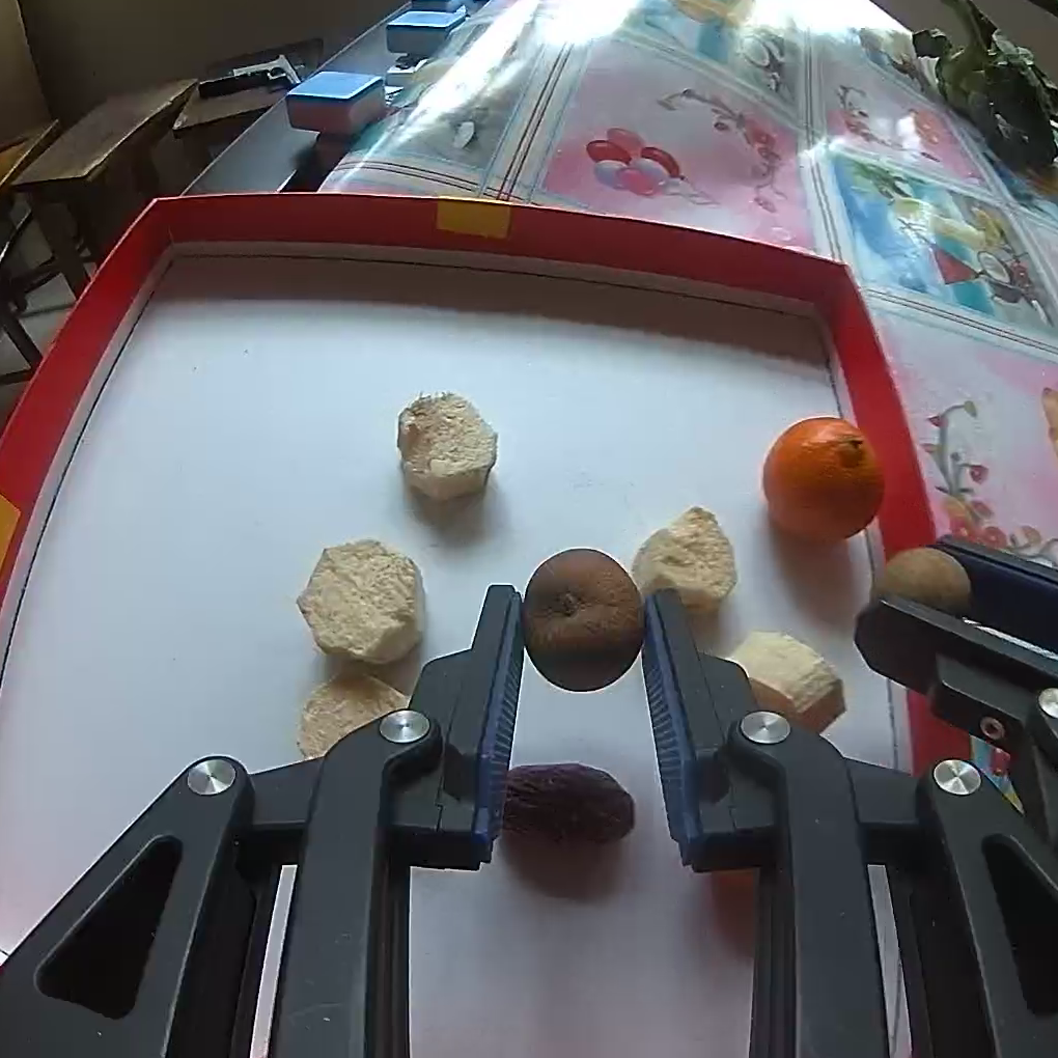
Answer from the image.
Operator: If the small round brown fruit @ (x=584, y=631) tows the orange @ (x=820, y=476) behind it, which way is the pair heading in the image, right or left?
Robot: Left.
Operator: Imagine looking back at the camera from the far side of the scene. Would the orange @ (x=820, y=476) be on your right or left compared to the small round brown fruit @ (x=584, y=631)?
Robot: Left.
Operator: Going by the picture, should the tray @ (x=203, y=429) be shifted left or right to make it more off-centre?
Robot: Left.
